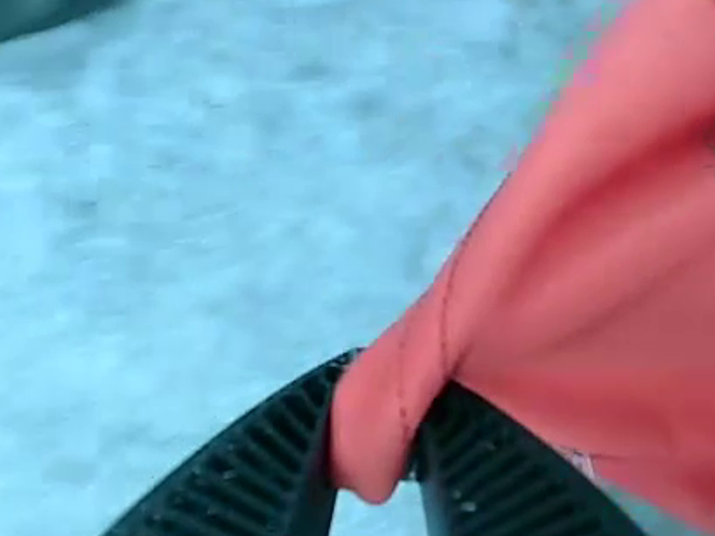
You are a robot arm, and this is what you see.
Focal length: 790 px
camera depth of the spot at [166, 140] - 21.4 centimeters.
the spot at [205, 264] depth value - 22.6 centimeters.
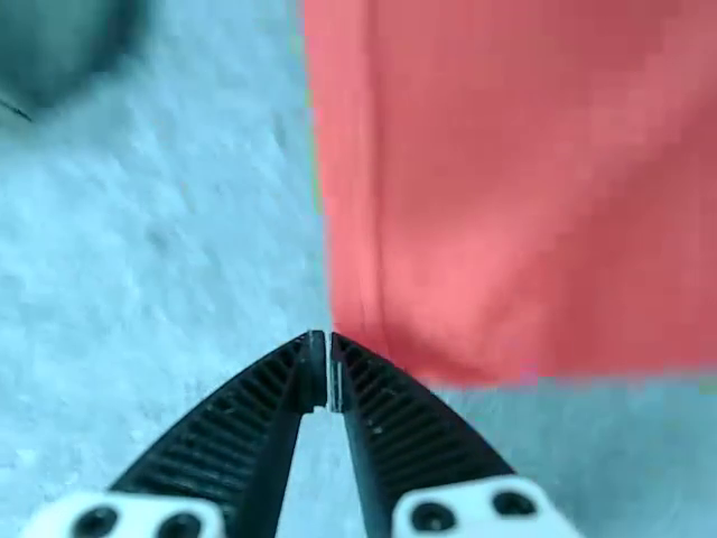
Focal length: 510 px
camera depth of the spot at [669, 402] - 19.6 centimeters.
the spot at [278, 453] depth value - 10.0 centimeters.
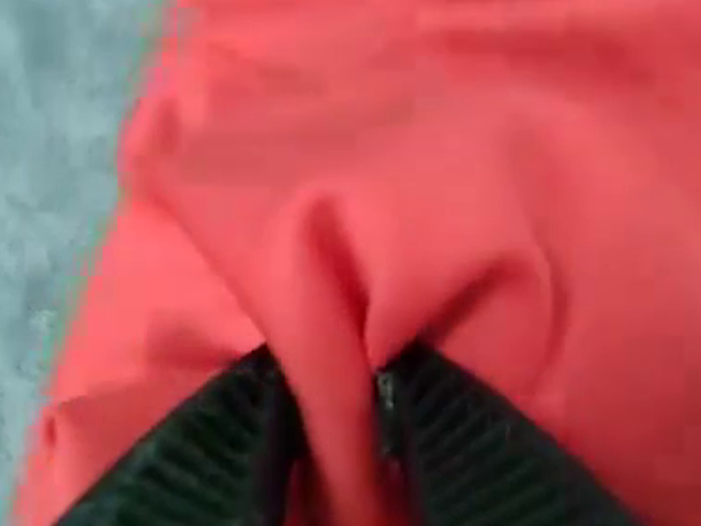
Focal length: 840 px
camera depth of the spot at [206, 498] - 9.7 centimeters.
the spot at [10, 235] depth value - 19.4 centimeters.
